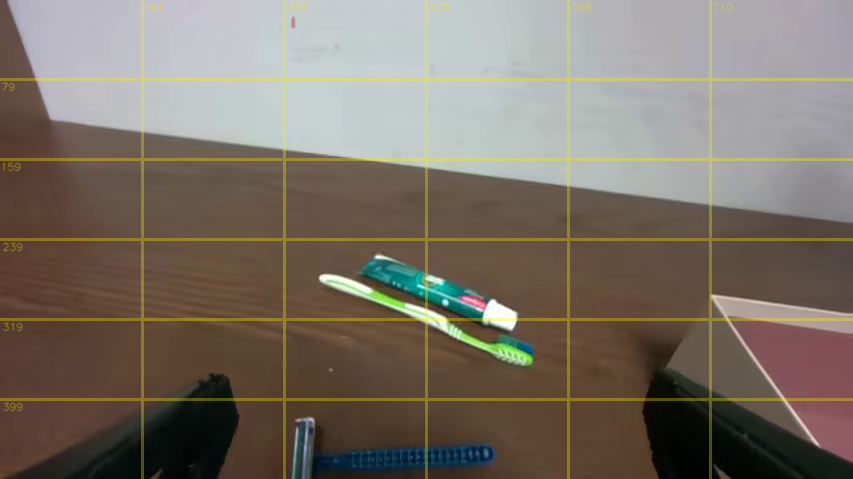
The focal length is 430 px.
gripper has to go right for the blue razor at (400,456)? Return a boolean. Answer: false
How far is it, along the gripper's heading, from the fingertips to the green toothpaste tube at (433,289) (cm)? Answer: approx. 23.6 cm
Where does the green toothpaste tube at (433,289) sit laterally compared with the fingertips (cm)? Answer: right 0.3 cm
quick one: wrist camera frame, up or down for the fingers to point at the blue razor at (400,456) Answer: down
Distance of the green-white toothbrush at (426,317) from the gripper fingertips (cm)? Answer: approx. 25.0 cm
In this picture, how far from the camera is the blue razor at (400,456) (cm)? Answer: approx. 24.7 cm
